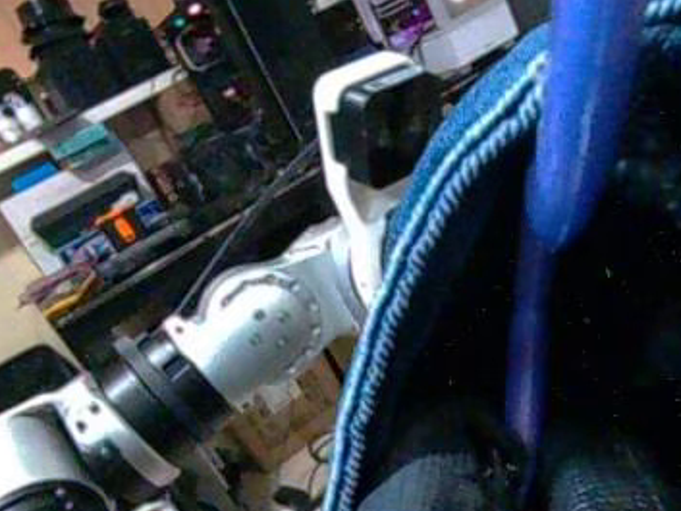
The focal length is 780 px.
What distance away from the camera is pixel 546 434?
0.076 metres

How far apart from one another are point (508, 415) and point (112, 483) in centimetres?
30.4

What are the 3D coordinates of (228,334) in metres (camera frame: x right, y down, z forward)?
(-0.049, 0.035, 0.351)

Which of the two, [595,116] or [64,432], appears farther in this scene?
[64,432]

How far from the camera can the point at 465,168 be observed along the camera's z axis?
0.076 meters

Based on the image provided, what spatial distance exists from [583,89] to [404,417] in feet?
0.122

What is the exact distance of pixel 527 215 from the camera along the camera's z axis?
2.96 inches

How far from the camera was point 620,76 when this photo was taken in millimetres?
67

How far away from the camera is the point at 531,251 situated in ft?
0.246

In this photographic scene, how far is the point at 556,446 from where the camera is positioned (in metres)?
0.074

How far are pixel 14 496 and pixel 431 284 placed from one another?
0.970 ft

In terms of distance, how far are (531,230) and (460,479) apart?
25 mm

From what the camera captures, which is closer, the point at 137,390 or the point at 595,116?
the point at 595,116

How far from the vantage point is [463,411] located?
7.8cm

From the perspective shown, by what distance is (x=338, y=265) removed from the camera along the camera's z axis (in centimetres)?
34.9

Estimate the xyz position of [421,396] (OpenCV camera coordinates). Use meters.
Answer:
(0.009, 0.015, 0.082)

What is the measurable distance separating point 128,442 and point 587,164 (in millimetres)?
313

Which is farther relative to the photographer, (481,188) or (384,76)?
(384,76)

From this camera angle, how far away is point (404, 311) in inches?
2.93

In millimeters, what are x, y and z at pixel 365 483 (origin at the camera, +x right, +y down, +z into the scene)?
(2, 23, 78)
